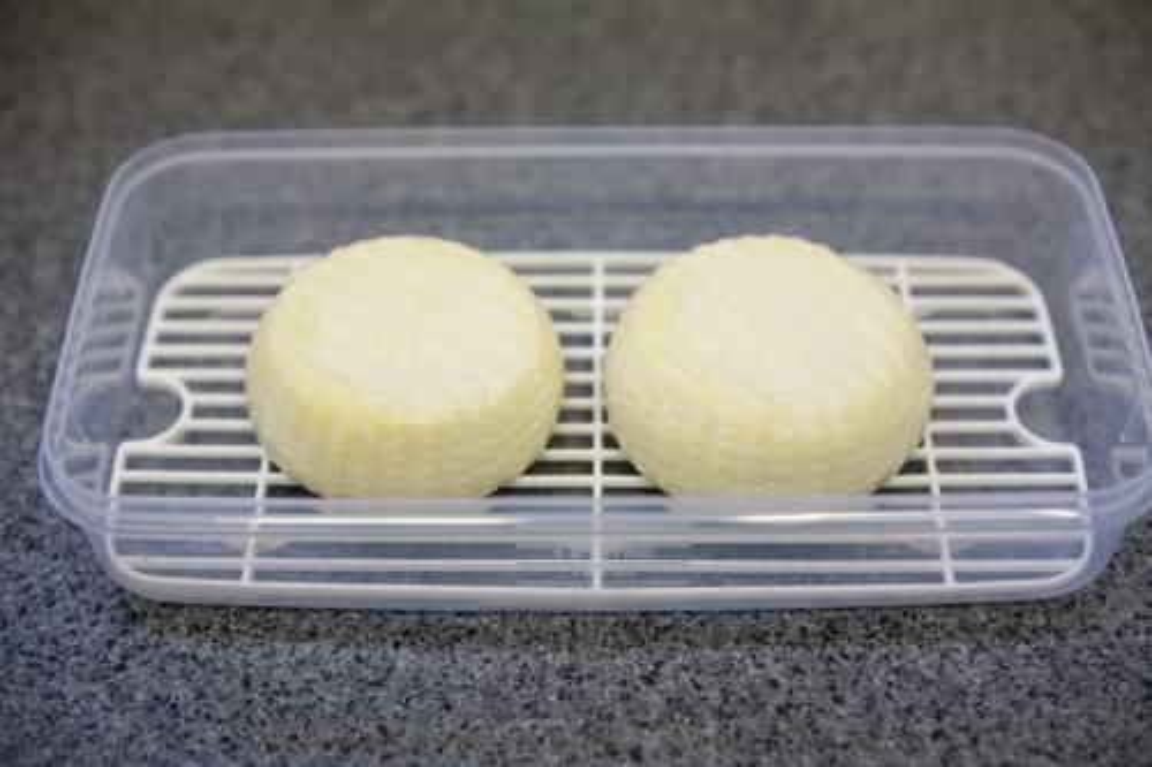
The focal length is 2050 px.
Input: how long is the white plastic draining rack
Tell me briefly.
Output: It's about 25.2 cm long.
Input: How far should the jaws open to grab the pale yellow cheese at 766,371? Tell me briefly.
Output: My estimate is 8.2 cm.
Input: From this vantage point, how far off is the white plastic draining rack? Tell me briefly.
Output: Roughly 54.2 cm.
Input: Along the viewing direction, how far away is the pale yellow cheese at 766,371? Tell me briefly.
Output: About 51.1 cm from the camera.
